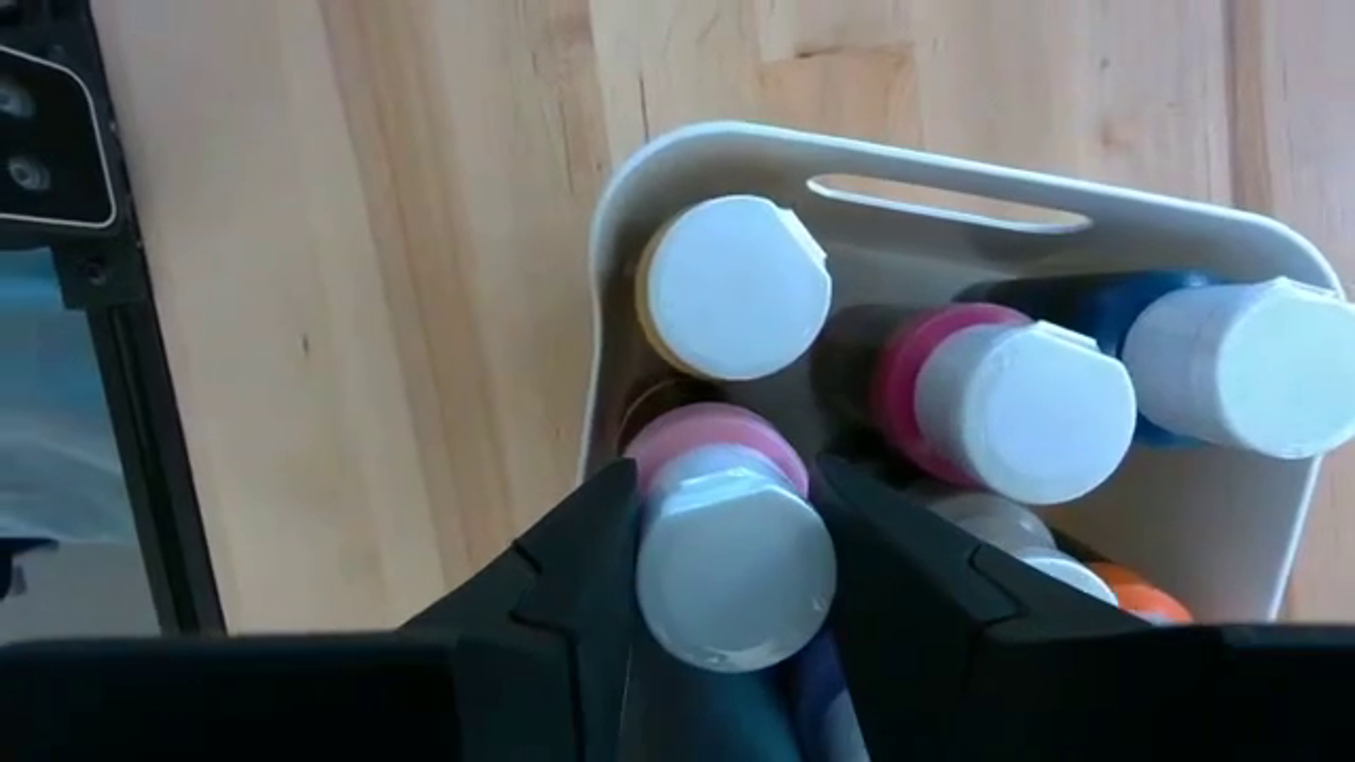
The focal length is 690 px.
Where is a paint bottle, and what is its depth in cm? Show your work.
Position in the image: (731, 274)
Edge pixels: (733, 195), (733, 379)
Apparent size = 379 − 195 = 184 px
Physical size ≈ 2.7 cm
Distance from the camera = focal length × physical size ÷ apparent size = 690 × 2.7 ÷ 184 = 10.1 cm
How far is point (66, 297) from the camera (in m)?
0.199
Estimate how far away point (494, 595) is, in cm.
6.4
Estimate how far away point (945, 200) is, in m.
0.198
